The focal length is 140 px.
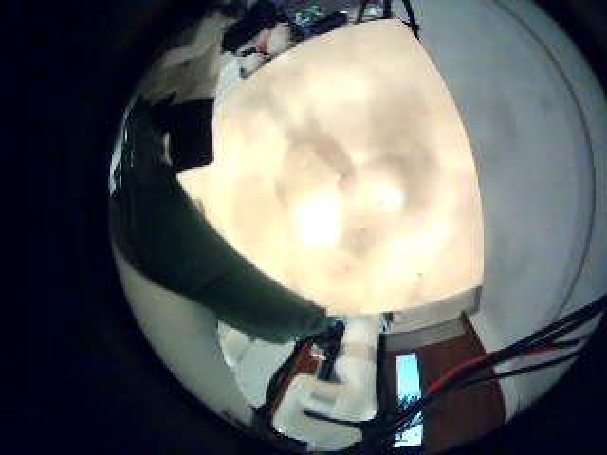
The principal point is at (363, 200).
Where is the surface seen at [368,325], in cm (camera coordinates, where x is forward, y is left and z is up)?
(31.4, -1.2, -34.8)

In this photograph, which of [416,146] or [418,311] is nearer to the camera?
[416,146]

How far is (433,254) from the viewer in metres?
0.284

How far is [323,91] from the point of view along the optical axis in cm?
27.3

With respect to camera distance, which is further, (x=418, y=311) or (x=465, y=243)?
(x=418, y=311)

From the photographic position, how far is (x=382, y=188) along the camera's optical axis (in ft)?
0.930

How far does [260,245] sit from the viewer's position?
1.100ft

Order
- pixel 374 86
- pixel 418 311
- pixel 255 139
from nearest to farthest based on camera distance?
pixel 374 86
pixel 255 139
pixel 418 311

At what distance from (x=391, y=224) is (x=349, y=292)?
206 mm

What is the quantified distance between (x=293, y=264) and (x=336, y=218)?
0.182m

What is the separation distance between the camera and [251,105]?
299mm

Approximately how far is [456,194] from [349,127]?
0.263 meters

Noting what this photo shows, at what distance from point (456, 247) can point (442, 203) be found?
10.8 cm

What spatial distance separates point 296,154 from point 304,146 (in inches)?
0.99

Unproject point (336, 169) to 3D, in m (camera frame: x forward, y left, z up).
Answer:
(0.290, 0.058, 0.064)

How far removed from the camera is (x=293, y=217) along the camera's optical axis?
312mm

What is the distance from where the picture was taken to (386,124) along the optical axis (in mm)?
269

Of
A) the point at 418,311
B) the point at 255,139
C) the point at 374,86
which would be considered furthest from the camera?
the point at 418,311

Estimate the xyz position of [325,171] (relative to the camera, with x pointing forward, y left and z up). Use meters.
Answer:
(0.293, 0.083, 0.061)

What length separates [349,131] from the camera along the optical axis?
10.96 inches

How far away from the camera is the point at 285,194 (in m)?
0.309

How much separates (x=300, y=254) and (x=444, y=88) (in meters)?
0.529
